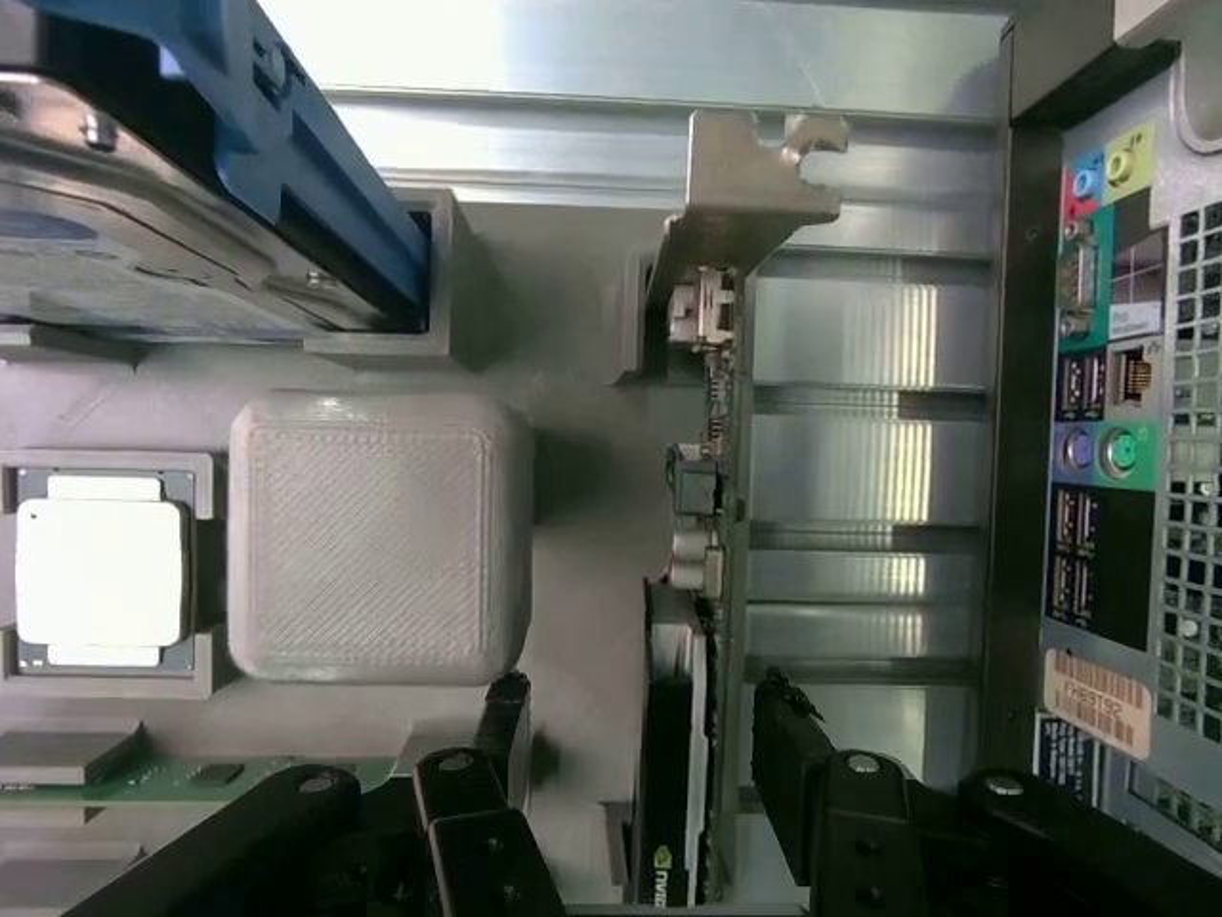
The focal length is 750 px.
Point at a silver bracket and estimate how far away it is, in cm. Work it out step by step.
Location: (749, 195)
Endpoints: (686, 205), (828, 221)
Apparent span = √((828 - 686)² + (221 - 205)²) = 143 px
Real span ≈ 1.9 cm
Depth = focal length · real span / apparent span = 750 · 1.9 / 143 = 10.0 cm
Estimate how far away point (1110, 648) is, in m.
0.182
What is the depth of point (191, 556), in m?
0.195
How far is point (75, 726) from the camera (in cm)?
20.3
